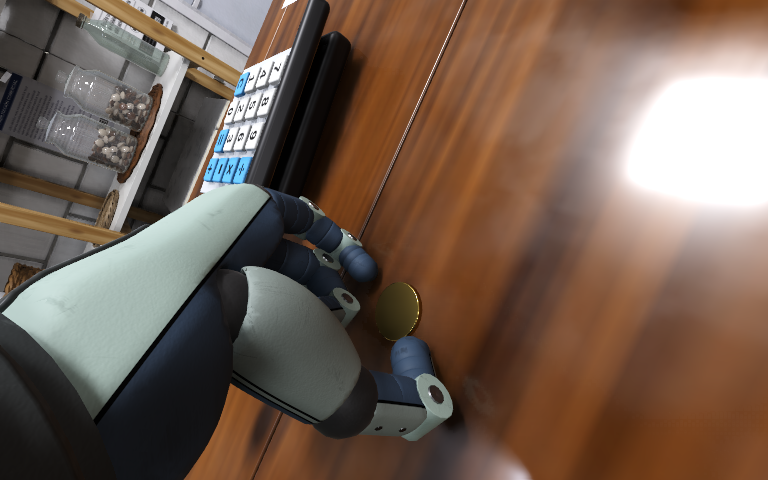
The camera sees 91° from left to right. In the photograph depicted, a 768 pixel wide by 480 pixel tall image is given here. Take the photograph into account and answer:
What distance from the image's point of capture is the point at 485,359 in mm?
117

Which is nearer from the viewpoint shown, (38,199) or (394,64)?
(394,64)

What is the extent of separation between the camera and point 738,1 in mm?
97

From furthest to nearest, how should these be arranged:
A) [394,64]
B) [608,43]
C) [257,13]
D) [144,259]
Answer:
[257,13] → [394,64] → [608,43] → [144,259]

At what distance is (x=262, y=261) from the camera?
9.8cm

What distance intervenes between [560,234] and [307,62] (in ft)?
0.509

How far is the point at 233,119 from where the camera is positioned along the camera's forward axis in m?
0.290

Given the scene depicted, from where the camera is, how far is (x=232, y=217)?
0.306ft

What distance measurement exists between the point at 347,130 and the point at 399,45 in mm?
51

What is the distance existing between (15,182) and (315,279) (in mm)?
1663

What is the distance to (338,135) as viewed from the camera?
215mm

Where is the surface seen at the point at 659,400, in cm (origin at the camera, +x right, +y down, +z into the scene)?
(6.3, 3.6, 8.6)

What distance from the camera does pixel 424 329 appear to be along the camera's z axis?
0.136 metres

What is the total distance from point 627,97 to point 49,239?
182.9 centimetres

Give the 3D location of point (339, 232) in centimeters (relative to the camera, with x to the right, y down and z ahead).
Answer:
(-1.9, -0.3, 15.9)

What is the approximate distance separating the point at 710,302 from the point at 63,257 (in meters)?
1.866

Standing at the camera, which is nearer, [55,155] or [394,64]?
[394,64]

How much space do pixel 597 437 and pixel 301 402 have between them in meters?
0.072

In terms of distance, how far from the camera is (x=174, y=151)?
1544 mm

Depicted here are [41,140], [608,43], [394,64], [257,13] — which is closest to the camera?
[608,43]

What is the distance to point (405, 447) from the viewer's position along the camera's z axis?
0.421 ft

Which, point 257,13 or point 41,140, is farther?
point 257,13

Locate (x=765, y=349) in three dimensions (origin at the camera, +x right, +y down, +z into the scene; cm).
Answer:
(7.7, 2.2, 7.7)
